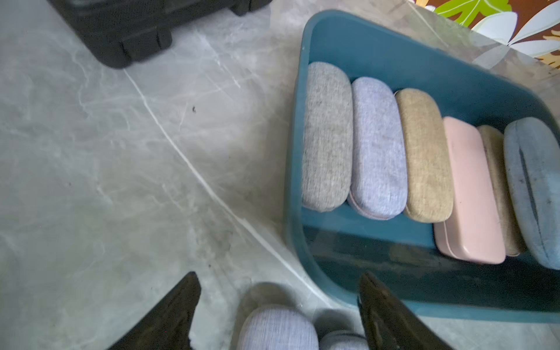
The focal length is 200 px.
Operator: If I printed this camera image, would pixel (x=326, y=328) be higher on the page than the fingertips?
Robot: no
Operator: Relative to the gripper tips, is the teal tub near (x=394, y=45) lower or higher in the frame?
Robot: higher
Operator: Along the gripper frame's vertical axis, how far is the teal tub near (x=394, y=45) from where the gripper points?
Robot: up 108 mm
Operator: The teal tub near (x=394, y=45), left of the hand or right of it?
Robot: right
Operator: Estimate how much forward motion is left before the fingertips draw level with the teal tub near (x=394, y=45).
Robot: 196 mm
